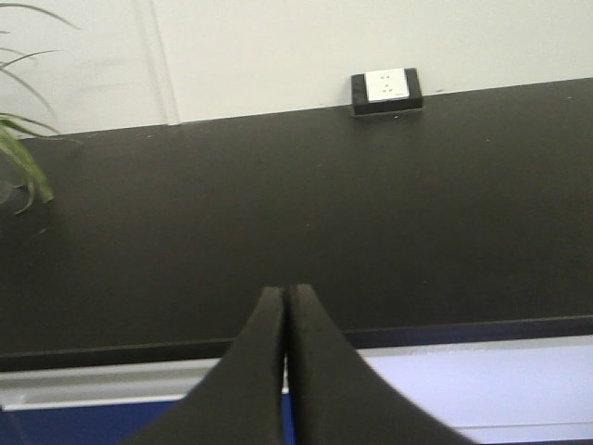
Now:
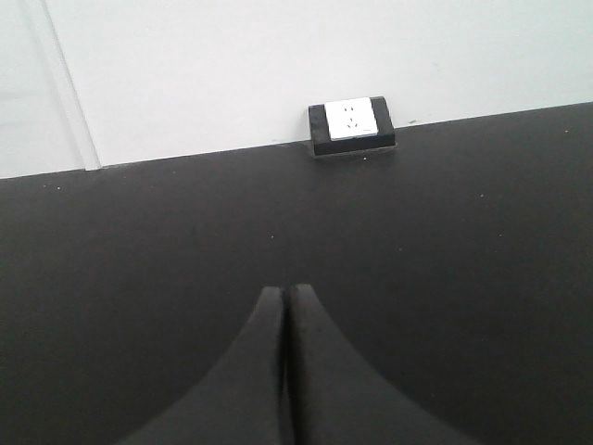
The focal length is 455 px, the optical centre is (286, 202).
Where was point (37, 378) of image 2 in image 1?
[164, 237]
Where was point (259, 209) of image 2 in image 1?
[310, 150]
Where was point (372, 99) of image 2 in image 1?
[406, 70]
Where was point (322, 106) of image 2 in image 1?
[363, 75]
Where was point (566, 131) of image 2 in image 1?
[568, 97]
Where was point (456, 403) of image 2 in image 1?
[445, 248]
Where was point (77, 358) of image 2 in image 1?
[188, 228]
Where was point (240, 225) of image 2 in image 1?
[295, 159]
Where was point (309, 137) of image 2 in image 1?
[350, 101]
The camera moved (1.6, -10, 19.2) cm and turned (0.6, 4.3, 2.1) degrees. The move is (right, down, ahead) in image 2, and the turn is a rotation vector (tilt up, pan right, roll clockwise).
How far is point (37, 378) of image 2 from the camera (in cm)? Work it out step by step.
In image 1: (164, 237)
Lens distortion: small
Without the rotation = (164, 237) rotated by (-0.6, -4.3, -2.1) degrees = (128, 248)
Disparity in y = 248 - 378 = -130 px
Pixels from centre = 248 - 202 = 46 px
Depth = (focal length · move down - pixels from centre · move ahead) / disparity = (455 · (-10) - 46 · 19.2) / (-130) = (-4550 - 883.2) / (-130) = -5433.2 / (-130) = 41.8 cm
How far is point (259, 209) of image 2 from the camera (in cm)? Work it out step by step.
In image 1: (310, 150)
Lens distortion: small
Without the rotation = (310, 150) rotated by (-0.6, -4.3, -2.1) degrees = (274, 155)
Disparity in y = 155 - 209 = -54 px
Pixels from centre = 155 - 202 = -47 px
Depth = (focal length · move down - pixels from centre · move ahead) / disparity = (455 · (-10) - (-47) · 19.2) / (-54) = (-4550 - (-902.4)) / (-54) = -3647.6 / (-54) = 67.5 cm
